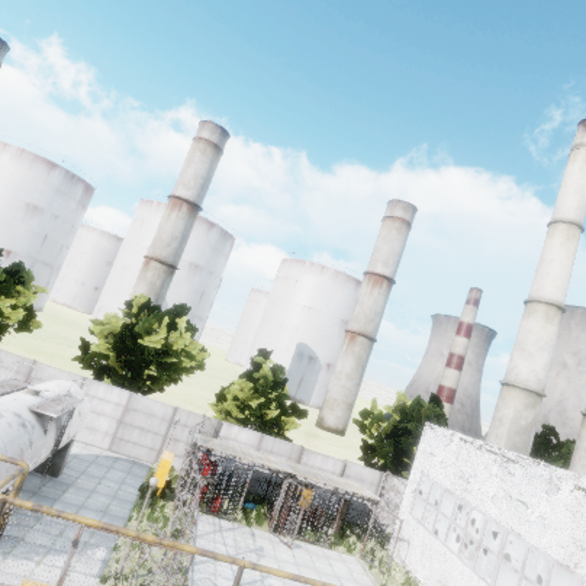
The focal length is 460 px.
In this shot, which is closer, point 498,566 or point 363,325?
point 498,566

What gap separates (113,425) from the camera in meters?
28.9

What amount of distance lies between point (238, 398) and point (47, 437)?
14921 mm

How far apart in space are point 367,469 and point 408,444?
4021 mm

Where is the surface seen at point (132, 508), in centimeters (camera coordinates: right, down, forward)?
(-741, 1003, 2171)

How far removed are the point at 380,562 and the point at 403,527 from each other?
111 inches

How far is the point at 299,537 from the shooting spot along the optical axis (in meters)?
24.7

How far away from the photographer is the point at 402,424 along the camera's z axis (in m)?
37.3

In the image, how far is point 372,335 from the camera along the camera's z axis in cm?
7903

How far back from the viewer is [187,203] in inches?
3009

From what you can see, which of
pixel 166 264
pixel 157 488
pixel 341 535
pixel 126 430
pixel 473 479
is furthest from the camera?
pixel 166 264

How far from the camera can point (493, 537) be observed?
28.6 meters

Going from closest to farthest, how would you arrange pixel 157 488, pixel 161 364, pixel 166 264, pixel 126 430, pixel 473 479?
pixel 473 479 < pixel 157 488 < pixel 126 430 < pixel 161 364 < pixel 166 264

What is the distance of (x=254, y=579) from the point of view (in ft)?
61.9

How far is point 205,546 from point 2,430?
33.8ft

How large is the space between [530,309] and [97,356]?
30.3 meters

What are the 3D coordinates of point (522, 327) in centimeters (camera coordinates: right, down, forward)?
(1625, 246, 3233)

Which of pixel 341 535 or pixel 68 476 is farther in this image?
pixel 341 535

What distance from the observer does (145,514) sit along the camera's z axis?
2148 cm

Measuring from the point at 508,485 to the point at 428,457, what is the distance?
7175 millimetres

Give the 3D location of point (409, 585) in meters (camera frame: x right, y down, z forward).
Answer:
(5.81, 14.53, 22.85)

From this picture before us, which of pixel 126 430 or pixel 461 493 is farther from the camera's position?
pixel 126 430

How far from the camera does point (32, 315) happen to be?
102 ft
